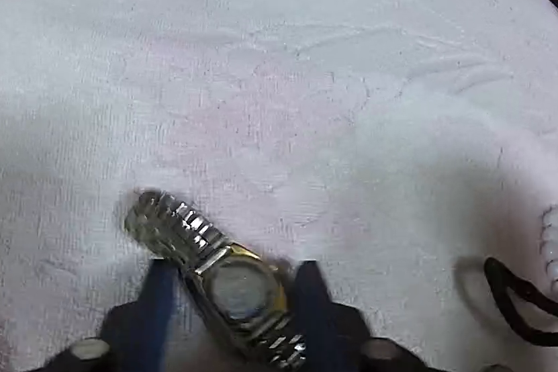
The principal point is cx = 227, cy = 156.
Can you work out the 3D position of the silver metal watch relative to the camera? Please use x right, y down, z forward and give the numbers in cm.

[0.3, 3.6, 11.4]

